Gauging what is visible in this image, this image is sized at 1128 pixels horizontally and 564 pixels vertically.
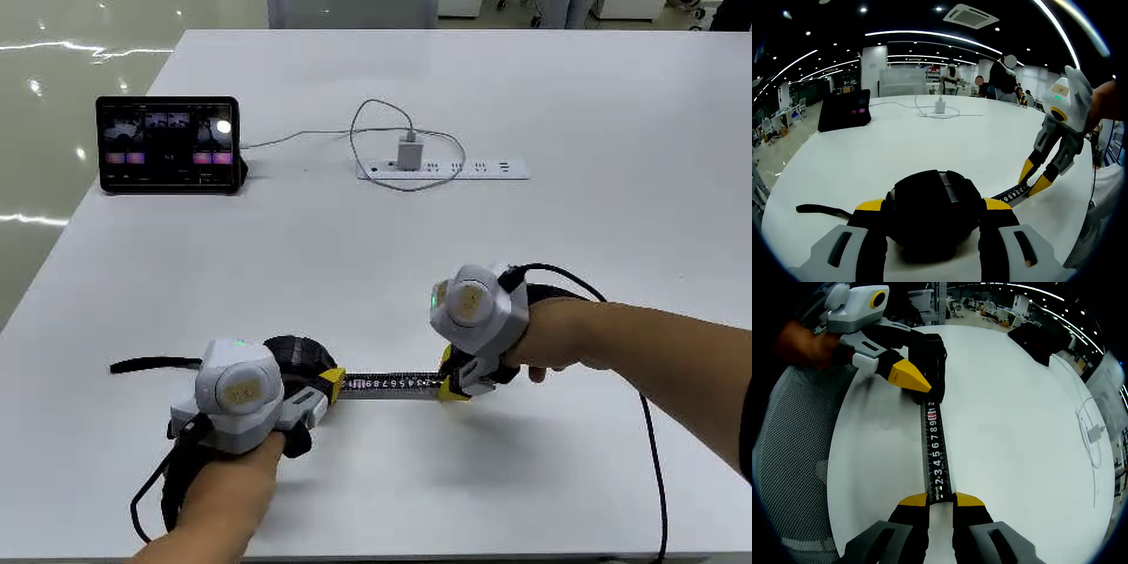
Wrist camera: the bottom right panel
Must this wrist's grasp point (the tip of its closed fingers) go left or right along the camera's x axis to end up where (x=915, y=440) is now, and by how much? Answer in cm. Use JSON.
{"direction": "left", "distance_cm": 3.8}

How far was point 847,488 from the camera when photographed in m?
0.123

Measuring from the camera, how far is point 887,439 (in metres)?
0.158

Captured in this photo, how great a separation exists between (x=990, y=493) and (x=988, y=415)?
109 mm

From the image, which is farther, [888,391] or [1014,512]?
[888,391]

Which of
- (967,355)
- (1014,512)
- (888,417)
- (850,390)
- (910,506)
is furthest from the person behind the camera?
(967,355)

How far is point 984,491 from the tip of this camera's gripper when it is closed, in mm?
47

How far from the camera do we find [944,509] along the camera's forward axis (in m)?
0.120

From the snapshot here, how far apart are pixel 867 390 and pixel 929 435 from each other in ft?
0.562

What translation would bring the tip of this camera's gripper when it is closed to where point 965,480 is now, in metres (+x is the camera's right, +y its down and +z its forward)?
(0.024, -0.003, 0.008)

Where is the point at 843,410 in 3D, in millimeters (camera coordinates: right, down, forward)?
(-186, -37, 181)

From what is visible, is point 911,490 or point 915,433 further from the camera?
point 915,433

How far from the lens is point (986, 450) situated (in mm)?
150

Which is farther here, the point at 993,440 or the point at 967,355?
the point at 967,355

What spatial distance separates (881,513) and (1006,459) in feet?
0.563

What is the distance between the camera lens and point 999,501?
120 millimetres

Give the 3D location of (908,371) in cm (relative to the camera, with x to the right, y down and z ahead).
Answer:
(-3.7, -6.5, 12.4)

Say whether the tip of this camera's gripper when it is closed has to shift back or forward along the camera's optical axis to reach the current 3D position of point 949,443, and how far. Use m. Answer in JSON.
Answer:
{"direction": "forward", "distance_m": 0.031}

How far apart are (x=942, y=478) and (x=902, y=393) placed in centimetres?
15.2

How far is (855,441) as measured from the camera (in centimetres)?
15.6

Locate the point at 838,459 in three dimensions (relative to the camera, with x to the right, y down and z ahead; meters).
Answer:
(-0.162, 0.046, 0.140)

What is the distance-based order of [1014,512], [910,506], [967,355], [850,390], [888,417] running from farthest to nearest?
[967,355], [850,390], [888,417], [1014,512], [910,506]

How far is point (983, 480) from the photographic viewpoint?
13.3 centimetres

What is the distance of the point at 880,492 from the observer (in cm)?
12.6

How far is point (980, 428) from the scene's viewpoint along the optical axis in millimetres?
165

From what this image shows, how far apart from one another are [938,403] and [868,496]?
0.156m

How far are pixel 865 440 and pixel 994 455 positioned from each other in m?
0.180
